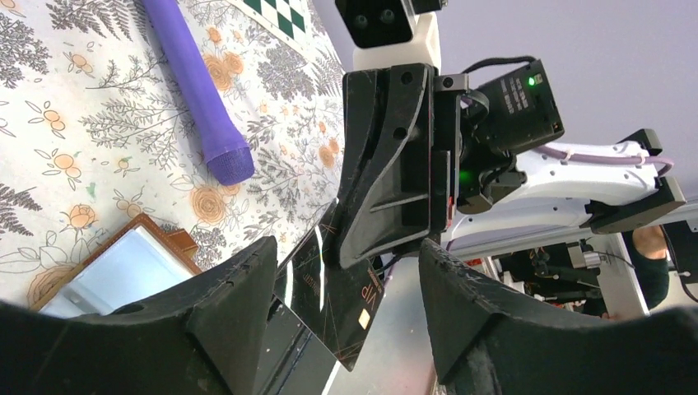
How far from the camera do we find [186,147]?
0.364 metres

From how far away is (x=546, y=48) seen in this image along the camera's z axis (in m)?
0.635

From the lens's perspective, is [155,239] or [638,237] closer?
[155,239]

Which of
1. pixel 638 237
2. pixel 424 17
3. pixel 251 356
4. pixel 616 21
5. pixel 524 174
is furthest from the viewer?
pixel 638 237

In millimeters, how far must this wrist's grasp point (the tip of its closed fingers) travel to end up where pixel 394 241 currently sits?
60

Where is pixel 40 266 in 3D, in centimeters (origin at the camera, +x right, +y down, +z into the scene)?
(-21.2, 4.4, 23.9)

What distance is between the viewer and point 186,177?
355 millimetres

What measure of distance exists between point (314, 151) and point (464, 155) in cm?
30.4

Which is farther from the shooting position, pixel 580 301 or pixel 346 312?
pixel 580 301

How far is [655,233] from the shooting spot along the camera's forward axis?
112.3 cm

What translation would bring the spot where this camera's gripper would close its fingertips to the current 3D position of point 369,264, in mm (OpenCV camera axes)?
(13, 18, 59)

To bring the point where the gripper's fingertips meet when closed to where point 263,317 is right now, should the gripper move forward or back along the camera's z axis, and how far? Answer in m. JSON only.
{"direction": "back", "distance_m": 0.023}

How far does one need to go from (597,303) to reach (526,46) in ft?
3.371

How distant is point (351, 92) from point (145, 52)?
0.263 m

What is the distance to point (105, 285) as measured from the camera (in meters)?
0.257

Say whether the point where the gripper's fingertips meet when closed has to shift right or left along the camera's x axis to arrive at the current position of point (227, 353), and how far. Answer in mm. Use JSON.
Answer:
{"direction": "left", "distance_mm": 30}

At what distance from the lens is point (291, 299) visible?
156mm

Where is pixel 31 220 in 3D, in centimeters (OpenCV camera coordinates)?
(-22.0, 1.4, 24.1)

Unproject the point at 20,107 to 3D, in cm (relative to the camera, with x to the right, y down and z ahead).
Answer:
(-23.9, -6.8, 25.4)

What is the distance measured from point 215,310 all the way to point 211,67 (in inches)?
16.25

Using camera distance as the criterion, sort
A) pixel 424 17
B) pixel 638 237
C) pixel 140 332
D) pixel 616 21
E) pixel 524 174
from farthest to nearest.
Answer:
pixel 638 237 → pixel 616 21 → pixel 524 174 → pixel 424 17 → pixel 140 332

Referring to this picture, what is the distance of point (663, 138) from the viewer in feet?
2.098

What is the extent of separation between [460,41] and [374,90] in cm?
56.2

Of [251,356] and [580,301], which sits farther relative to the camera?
[580,301]

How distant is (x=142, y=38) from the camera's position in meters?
0.355

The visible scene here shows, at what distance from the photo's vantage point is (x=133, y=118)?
12.74 inches

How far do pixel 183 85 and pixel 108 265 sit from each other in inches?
7.68
